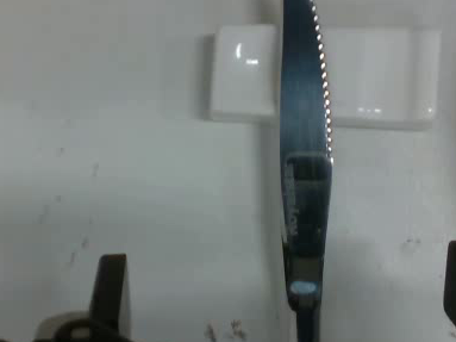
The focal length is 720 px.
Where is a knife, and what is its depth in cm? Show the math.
Pixel: (305, 197)
Edge pixels: (280, 163), (332, 161)
Apparent span = sqrt((332 - 280)**2 + (163 - 161)**2) = 52 px
True span ~ 1.7 cm
Depth = focal length * true span / apparent span = 720 * 1.7 / 52 = 23.5 cm
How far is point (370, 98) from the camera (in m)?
0.235
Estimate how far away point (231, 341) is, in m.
0.252
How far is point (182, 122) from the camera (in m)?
0.260
